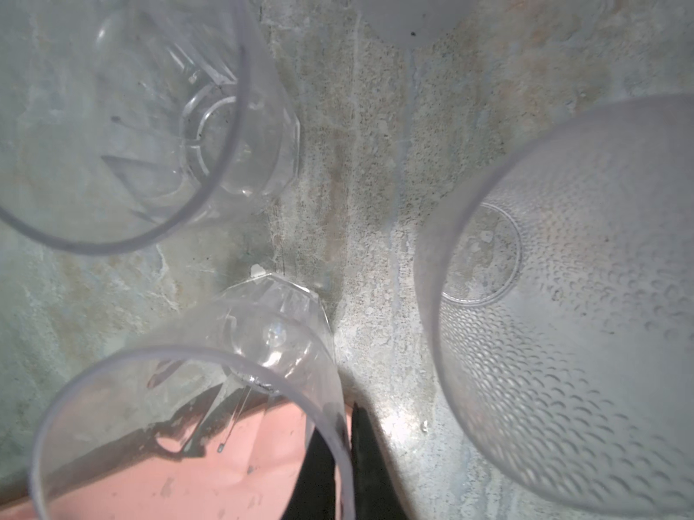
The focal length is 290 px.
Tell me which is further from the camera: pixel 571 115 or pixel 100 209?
pixel 100 209

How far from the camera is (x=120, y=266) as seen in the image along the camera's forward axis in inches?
6.62

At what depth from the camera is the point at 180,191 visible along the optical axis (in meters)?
0.159

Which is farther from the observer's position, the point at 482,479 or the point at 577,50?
the point at 482,479

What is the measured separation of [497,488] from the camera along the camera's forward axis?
0.554 feet

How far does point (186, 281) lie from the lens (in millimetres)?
166

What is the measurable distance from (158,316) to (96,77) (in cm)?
12.7

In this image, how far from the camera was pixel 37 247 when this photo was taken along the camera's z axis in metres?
0.171

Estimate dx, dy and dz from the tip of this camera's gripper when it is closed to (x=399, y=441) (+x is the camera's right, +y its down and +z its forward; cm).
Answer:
(3.3, 4.8, 7.5)

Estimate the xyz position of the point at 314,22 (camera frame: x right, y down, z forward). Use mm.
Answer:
(-16, -110, 143)

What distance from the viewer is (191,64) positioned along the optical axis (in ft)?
0.491

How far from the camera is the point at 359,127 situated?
0.486 feet

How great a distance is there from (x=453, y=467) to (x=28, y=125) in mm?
301

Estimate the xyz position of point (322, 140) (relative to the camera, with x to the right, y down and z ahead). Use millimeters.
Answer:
(-13, -58, 150)

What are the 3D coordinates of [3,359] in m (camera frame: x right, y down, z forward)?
(-0.219, 0.059, 0.183)

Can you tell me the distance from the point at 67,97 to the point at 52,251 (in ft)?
0.271

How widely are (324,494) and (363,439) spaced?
18 millimetres

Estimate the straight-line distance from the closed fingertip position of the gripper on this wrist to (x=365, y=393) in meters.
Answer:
0.077

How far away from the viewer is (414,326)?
0.160 metres

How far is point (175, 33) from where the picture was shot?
148 millimetres

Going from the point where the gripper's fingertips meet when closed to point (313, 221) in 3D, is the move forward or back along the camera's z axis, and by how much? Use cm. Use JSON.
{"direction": "forward", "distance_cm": 6.1}

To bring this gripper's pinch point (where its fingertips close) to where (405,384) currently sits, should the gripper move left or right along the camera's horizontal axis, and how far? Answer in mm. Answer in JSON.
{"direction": "right", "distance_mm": 35}

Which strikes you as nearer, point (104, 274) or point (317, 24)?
point (317, 24)

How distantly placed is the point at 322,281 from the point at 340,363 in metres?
0.045

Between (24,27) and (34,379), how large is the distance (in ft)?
0.632
